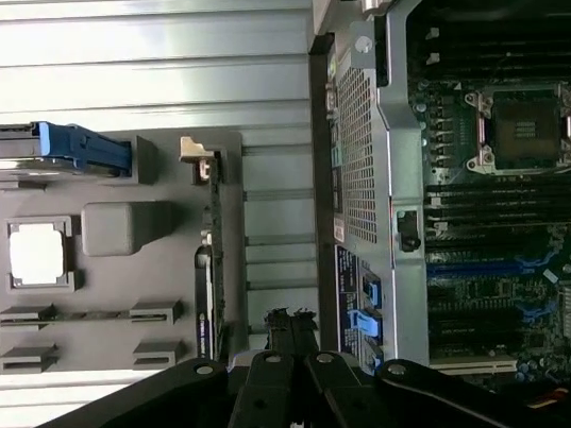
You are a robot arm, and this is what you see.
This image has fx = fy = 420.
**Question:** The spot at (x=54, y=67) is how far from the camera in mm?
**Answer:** 355

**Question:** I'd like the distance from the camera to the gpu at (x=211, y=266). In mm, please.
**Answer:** 289

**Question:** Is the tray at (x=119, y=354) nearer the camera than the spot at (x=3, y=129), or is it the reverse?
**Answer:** spot at (x=3, y=129)

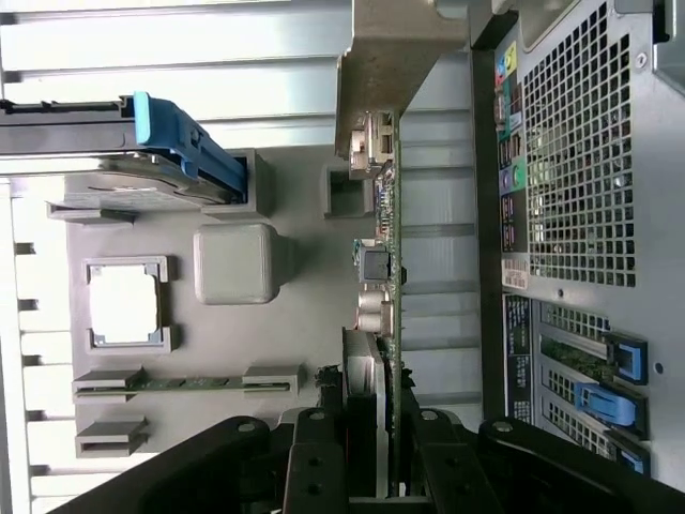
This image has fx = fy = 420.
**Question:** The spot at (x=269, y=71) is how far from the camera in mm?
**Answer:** 291

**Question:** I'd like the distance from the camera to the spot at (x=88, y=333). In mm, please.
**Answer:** 276

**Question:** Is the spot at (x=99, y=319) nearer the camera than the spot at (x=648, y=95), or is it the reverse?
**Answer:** spot at (x=648, y=95)

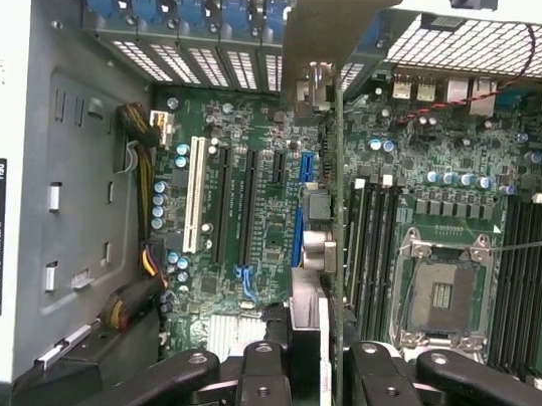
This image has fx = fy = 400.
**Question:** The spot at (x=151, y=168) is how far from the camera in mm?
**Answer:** 293

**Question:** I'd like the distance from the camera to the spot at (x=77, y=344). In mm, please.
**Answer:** 215

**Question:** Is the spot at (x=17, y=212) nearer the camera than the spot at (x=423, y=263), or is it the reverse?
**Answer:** spot at (x=17, y=212)

